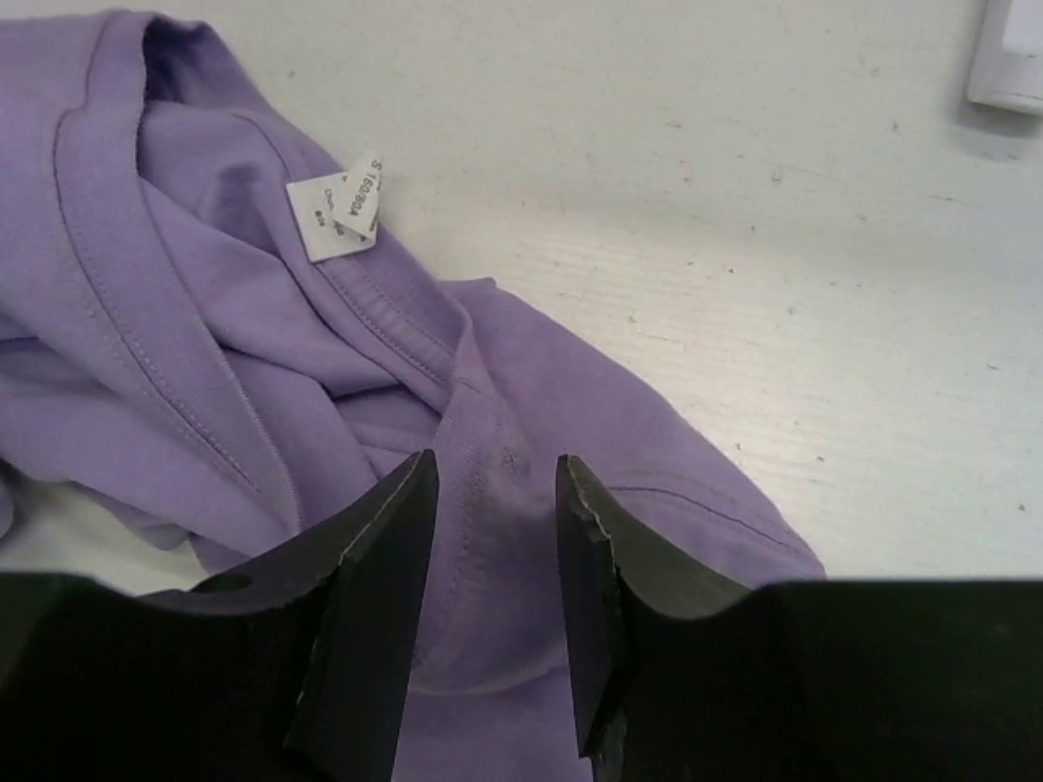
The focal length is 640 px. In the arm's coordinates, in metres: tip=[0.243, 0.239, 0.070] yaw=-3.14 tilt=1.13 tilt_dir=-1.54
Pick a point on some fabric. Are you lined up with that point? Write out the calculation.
Fabric: pixel (225, 386)
Where the gripper would land if lowered straight down: (500, 478)
Gap right in the picture ~ -0.072 m
Gap up in the picture ~ 0.023 m
Picture right, in the arm's axes = (cos(yaw), sin(yaw)) = (cos(-3.14), sin(-3.14)) = (-1.000, -0.002)
Picture up, in the arm's axes = (-sin(yaw), cos(yaw)) = (0.002, -1.000)
Move = gap right * picture right + gap up * picture up = -0.072 * (-1.000, -0.002) + 0.023 * (0.002, -1.000) = (0.072, -0.023) m
Target = tip + move = (0.243, 0.239) + (0.072, -0.023) = (0.315, 0.216) m
Length of the move = sqrt(0.072**2 + (-0.023)**2) = 0.076 m
Lined up (within 0.02 m)? 0.076 >= 0.02, so no
